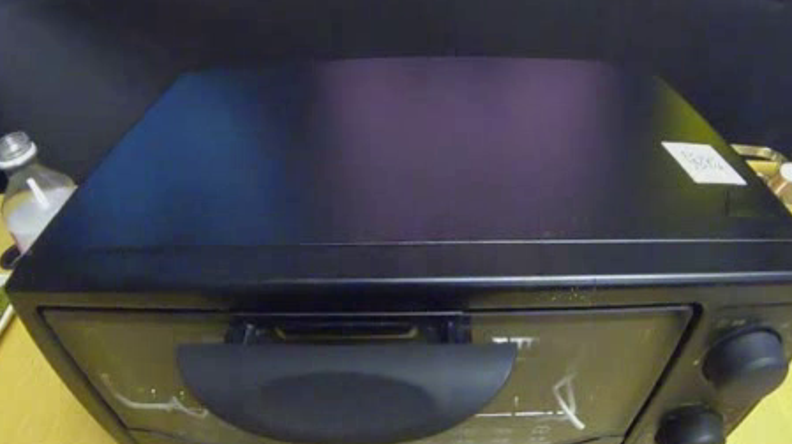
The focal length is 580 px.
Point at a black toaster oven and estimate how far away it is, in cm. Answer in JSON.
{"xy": [408, 270], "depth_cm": 17.1}
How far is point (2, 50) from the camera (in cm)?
59.3
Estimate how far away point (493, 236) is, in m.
0.18
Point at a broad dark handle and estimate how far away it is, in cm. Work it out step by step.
Position in the image: (307, 393)
Edges: (194, 394), (496, 394)
Size in the image = 496 - 194 = 302 px
Physical size ≈ 9.9 cm
Depth = focal length · physical size / size in the image = 580 · 9.9 / 302 = 19.0 cm
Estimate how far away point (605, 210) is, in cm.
18.9
